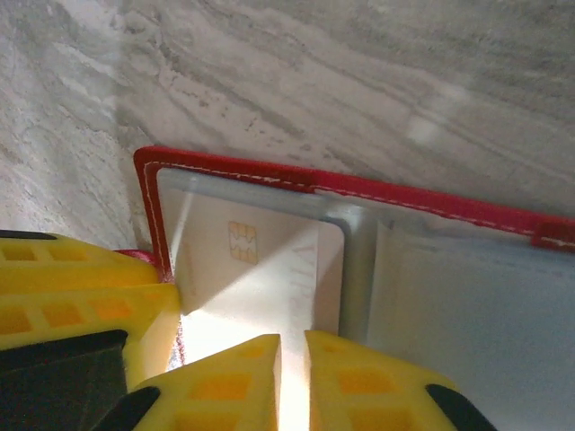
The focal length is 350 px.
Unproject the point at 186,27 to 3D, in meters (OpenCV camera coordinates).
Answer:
(-0.024, -0.045, 0.082)

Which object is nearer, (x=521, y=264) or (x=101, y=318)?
(x=521, y=264)

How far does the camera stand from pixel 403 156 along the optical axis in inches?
2.74

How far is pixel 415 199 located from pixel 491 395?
0.145 feet

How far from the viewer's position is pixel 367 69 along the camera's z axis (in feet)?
0.22

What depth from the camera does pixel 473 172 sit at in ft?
0.21

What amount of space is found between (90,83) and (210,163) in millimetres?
51

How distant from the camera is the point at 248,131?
0.280 feet

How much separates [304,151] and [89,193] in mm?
95

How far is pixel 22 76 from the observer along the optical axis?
4.86 inches

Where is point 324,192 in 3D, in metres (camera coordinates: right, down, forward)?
(0.008, -0.005, 0.078)

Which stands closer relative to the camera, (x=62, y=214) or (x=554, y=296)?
(x=554, y=296)

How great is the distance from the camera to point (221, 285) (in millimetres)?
103

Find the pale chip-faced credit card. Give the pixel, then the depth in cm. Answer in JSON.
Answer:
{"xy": [260, 269], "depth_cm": 9.2}

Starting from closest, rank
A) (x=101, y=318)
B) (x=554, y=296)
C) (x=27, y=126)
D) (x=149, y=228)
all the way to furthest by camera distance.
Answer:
(x=554, y=296) → (x=101, y=318) → (x=149, y=228) → (x=27, y=126)

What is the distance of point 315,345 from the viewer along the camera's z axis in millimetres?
81

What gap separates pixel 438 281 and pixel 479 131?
0.03m

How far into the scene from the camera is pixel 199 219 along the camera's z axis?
9.7cm
